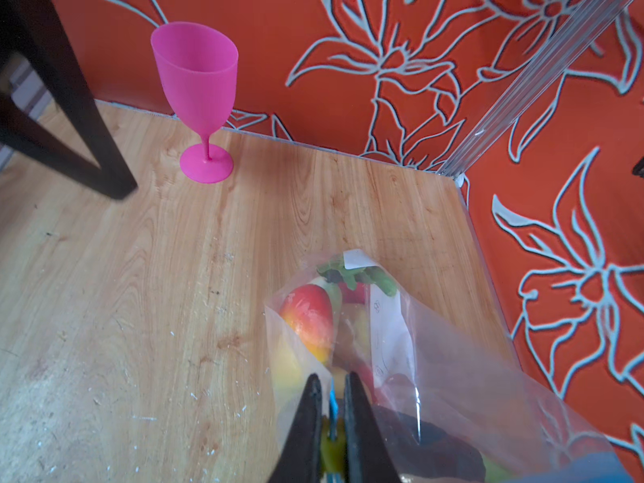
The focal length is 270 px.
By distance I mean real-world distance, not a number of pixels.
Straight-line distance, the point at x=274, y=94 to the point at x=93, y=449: 49.1 centimetres.
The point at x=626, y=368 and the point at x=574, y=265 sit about 12.7 centimetres from each other.
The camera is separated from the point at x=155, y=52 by 27.2 centimetres.
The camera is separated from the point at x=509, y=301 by 46.8 centimetres.
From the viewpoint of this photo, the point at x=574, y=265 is 37.8 centimetres away.
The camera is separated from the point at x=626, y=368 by 31.8 centimetres.
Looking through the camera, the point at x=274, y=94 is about 48.0 centimetres away.
